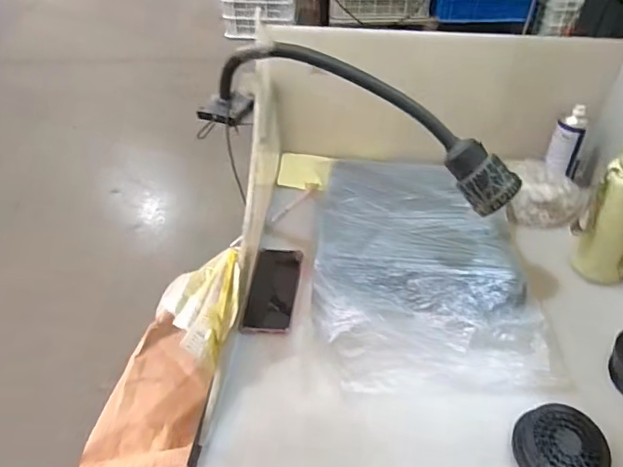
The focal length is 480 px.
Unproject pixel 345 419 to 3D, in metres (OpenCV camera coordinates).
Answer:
(0.048, 0.243, 0.645)

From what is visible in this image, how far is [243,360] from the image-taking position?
69.6cm

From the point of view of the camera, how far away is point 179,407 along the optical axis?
2.924ft

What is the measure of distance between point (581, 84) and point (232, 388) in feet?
2.67

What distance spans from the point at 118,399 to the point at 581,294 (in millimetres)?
809

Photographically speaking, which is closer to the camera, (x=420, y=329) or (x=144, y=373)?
(x=420, y=329)

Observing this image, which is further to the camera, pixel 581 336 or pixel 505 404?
pixel 581 336

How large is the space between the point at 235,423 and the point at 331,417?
0.400 feet

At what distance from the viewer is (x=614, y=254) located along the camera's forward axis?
710 millimetres

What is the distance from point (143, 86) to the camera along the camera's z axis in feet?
6.61

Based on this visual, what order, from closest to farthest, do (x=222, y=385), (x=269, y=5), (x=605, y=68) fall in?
(x=222, y=385)
(x=605, y=68)
(x=269, y=5)

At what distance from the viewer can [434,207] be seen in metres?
0.77

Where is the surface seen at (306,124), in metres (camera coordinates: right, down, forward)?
(-0.006, -0.219, 0.942)

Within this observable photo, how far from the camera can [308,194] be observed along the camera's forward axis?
0.94 meters

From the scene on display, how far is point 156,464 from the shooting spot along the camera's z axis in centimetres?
81.6

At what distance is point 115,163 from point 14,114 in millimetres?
472

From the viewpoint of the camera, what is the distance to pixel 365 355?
27.00 inches

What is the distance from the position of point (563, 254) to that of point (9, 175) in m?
1.99

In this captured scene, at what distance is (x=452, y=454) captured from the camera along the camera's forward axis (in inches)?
24.14

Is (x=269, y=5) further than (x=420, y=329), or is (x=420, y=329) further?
(x=269, y=5)

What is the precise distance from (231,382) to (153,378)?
0.29 m

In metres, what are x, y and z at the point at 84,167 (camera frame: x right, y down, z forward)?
(-0.841, -0.253, 1.879)

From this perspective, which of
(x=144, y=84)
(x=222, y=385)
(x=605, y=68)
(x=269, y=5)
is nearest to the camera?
(x=222, y=385)
